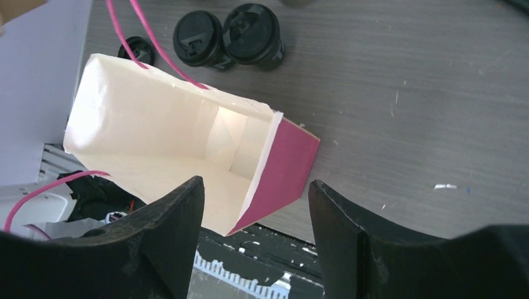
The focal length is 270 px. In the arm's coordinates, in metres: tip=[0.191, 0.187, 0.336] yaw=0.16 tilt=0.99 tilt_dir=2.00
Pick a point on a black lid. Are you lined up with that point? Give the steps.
Black lid: pixel (197, 33)
Where the gripper would land if it went straight down: (331, 175)
Gap right in the image ~ -0.191 m
Gap up in the image ~ 0.225 m
Image right, in the arm's axes = (cos(yaw), sin(yaw)) = (cos(0.16), sin(0.16)) = (0.987, 0.159)
Image up, in the arm's axes = (-sin(yaw), cos(yaw)) = (-0.159, 0.987)
Move = gap right * image right + gap up * image up = -0.191 * (0.987, 0.159) + 0.225 * (-0.159, 0.987) = (-0.224, 0.192) m
Goal = tip + move = (0.191, 0.187) + (-0.224, 0.192) = (-0.033, 0.379) m
Length of the move = sqrt((-0.224)**2 + 0.192**2) = 0.295 m
Lined up (within 0.02 m)? 0.295 >= 0.02, so no
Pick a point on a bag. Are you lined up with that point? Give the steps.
Bag: pixel (158, 131)
Where the gripper would land if it went straight down: (331, 175)
Gap right in the image ~ -0.229 m
Gap up in the image ~ 0.065 m
Image right, in the arm's axes = (cos(yaw), sin(yaw)) = (cos(0.16), sin(0.16)) = (0.987, 0.159)
Image up, in the arm's axes = (-sin(yaw), cos(yaw)) = (-0.159, 0.987)
Move = gap right * image right + gap up * image up = -0.229 * (0.987, 0.159) + 0.065 * (-0.159, 0.987) = (-0.236, 0.028) m
Goal = tip + move = (0.191, 0.187) + (-0.236, 0.028) = (-0.045, 0.215) m
Length of the move = sqrt((-0.236)**2 + 0.028**2) = 0.238 m
Lined up (within 0.02 m)? 0.238 >= 0.02, so no
